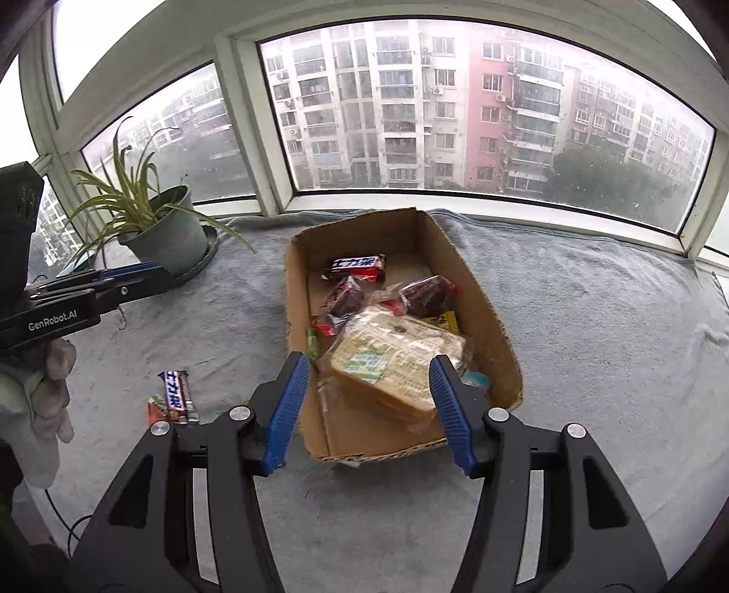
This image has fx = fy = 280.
<question>What's the range from the camera to the cardboard box at column 483, row 297?</question>
<answer>23 cm.</answer>
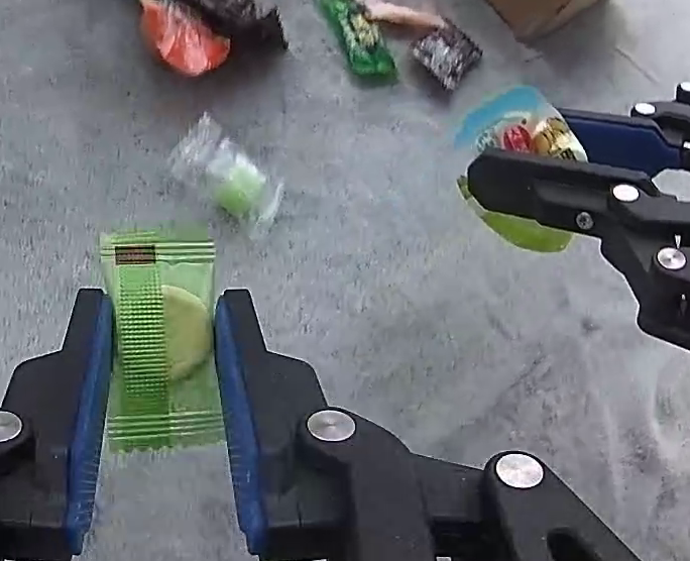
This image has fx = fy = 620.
<question>What's the range from the camera to the green wafer packet at column 161, row 336?</question>
<answer>12 cm.</answer>
